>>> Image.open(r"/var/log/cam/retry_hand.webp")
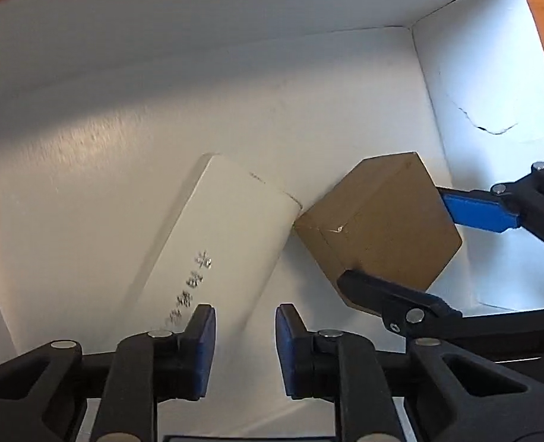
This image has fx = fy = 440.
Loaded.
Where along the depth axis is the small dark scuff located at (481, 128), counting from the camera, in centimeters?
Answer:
25.4
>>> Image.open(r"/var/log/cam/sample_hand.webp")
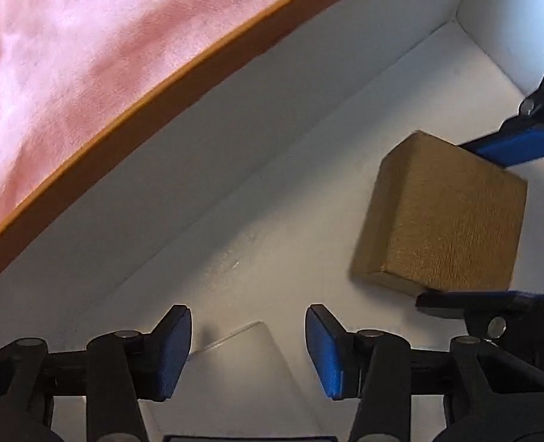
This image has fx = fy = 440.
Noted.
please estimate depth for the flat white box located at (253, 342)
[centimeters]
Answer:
19.8
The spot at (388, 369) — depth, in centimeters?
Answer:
8.7
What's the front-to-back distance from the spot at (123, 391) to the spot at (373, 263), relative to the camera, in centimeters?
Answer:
9.3
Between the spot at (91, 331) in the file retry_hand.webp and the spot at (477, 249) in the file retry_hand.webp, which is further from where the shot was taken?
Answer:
spot at (477, 249) in the file retry_hand.webp
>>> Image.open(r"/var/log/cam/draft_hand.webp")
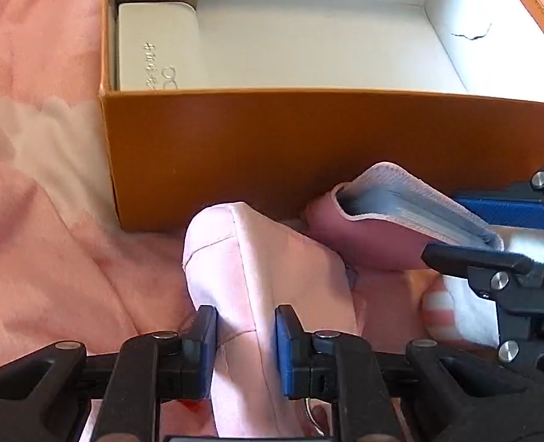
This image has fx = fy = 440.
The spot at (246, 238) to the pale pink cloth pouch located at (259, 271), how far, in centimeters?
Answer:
1.3
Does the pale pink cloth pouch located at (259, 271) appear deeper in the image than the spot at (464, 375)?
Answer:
yes
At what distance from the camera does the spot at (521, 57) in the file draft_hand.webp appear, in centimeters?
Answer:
28.8
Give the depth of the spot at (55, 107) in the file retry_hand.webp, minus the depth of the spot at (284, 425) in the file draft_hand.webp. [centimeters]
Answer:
6.1
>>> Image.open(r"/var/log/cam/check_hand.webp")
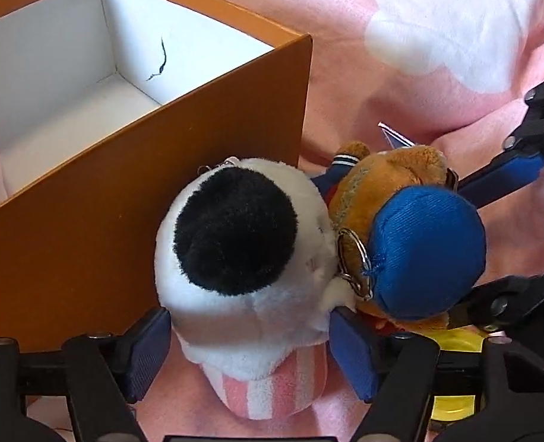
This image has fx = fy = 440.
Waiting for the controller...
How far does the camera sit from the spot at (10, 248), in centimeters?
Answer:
13.2
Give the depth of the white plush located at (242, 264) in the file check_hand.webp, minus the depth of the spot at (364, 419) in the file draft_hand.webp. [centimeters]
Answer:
5.3
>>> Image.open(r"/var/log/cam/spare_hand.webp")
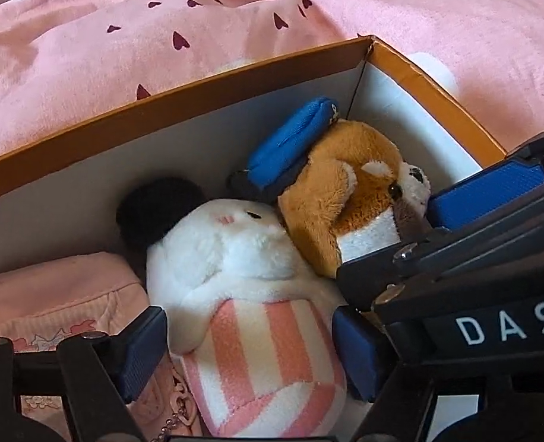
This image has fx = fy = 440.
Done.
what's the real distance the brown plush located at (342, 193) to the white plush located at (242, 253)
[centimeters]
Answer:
4.1
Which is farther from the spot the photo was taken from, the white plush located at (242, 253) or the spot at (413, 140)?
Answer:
spot at (413, 140)
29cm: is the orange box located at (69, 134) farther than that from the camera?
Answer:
no
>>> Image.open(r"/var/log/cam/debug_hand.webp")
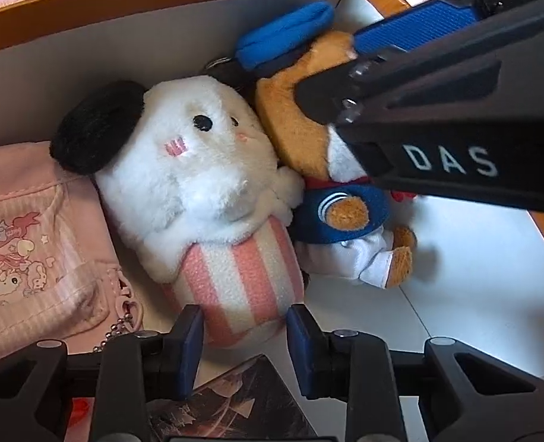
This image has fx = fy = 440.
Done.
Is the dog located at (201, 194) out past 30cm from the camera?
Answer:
no
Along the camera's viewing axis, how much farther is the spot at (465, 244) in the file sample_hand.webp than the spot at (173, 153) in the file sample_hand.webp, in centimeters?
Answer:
2.7
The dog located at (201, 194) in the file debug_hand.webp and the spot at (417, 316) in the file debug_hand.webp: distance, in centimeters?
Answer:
15.3
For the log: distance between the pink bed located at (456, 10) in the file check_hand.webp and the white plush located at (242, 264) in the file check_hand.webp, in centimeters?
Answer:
24.6
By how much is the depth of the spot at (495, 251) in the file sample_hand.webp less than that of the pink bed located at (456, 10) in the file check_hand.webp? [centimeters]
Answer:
9.7
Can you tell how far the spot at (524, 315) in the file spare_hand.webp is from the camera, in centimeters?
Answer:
5.6
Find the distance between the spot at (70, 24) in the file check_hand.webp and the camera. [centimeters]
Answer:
30.2
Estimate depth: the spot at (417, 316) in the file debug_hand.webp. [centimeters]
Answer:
23.7
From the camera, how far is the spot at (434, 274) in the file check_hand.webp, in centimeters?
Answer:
14.3
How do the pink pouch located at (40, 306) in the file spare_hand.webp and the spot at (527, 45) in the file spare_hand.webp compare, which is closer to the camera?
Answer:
pink pouch located at (40, 306) in the file spare_hand.webp
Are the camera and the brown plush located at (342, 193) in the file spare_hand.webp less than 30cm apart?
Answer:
yes
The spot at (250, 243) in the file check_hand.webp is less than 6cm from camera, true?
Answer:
no
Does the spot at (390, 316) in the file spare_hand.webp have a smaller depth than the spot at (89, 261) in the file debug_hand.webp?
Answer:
yes
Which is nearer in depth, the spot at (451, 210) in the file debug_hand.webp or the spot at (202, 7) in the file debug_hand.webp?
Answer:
spot at (202, 7) in the file debug_hand.webp
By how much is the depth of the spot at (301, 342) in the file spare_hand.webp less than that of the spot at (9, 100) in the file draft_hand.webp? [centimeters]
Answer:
9.3
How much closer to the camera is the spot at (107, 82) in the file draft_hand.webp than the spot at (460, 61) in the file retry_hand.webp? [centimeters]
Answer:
11.2
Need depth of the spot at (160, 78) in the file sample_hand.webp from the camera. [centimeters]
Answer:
19.4
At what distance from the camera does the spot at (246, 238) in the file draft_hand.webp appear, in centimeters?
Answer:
15.6
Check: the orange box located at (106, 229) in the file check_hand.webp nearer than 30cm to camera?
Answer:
yes
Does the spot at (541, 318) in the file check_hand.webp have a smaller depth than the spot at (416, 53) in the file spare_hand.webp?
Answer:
yes
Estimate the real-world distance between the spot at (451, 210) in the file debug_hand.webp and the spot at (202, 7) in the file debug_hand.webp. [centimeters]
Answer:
14.0
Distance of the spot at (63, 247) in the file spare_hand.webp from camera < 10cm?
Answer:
no
